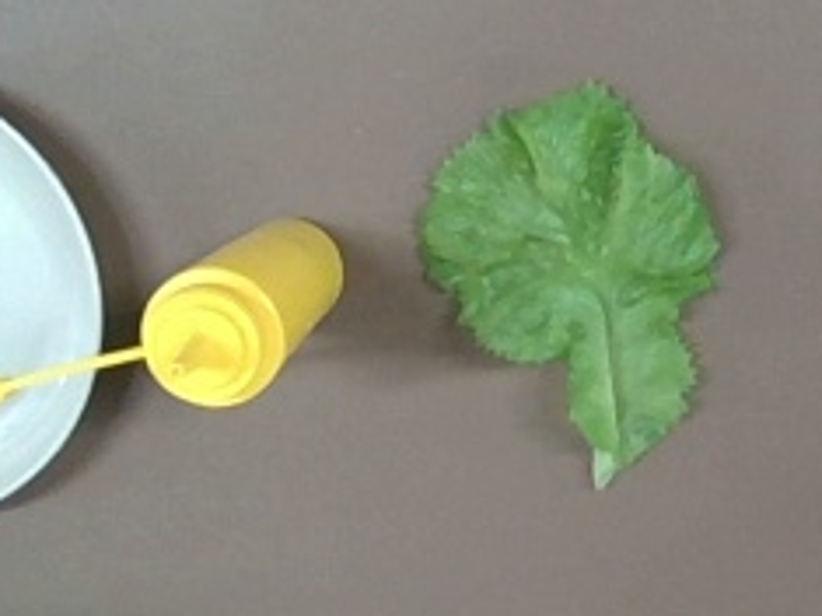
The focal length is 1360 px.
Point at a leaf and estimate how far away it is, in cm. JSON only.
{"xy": [571, 239], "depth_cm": 56.7}
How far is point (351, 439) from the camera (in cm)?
60.1
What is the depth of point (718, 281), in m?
0.586
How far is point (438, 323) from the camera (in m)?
0.592
